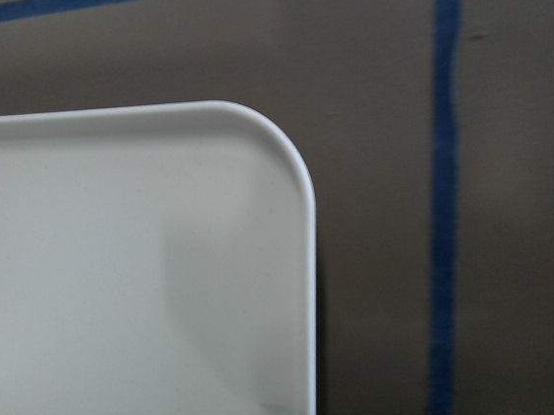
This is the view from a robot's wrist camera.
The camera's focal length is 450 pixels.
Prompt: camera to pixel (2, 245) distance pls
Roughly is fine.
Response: 21 cm

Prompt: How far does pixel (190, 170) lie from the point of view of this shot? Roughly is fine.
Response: 19 cm

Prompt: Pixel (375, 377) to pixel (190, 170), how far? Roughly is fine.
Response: 12 cm

